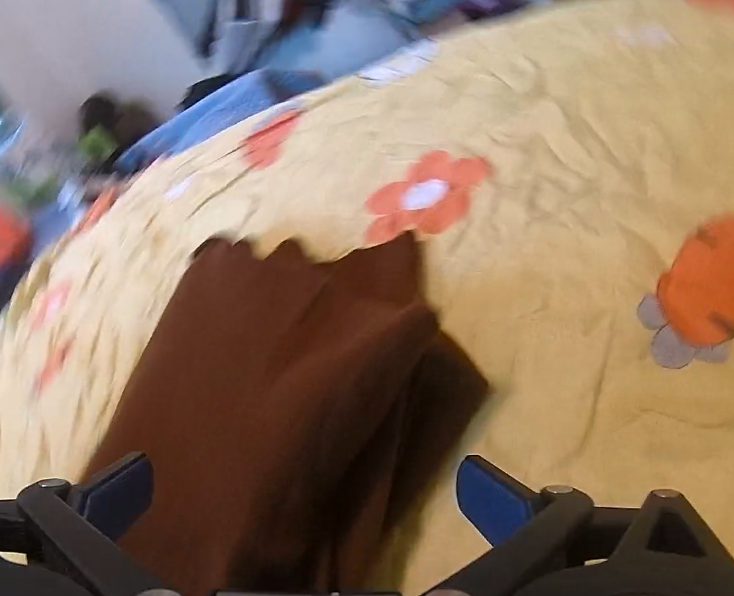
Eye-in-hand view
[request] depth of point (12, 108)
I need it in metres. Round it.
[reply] Estimated at 2.13 metres.
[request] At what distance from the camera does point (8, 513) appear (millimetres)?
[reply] The camera is 65 millimetres from point (8, 513).
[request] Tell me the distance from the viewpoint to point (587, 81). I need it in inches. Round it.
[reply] Estimated at 14 inches.
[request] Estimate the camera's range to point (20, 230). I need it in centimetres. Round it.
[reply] Depth: 133 centimetres.
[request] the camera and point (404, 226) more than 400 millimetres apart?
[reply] No
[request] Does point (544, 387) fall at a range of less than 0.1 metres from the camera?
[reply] No
